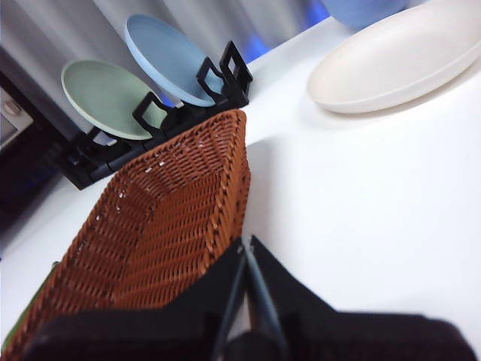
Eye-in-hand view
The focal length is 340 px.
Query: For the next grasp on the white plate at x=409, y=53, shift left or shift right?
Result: right
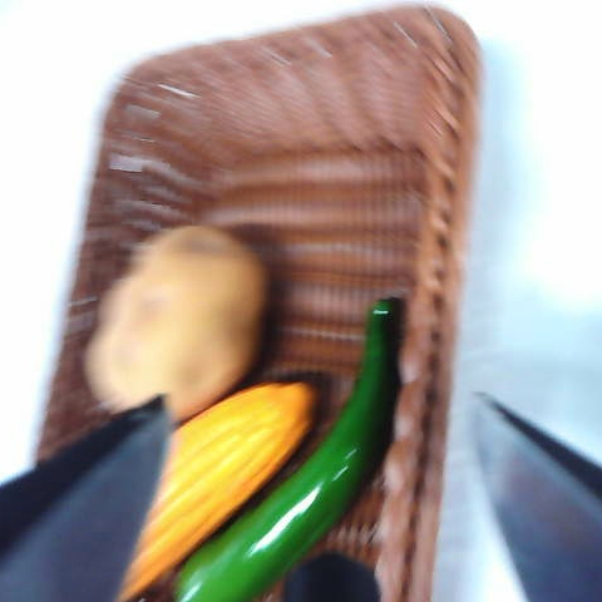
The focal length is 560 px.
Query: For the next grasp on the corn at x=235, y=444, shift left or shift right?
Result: left
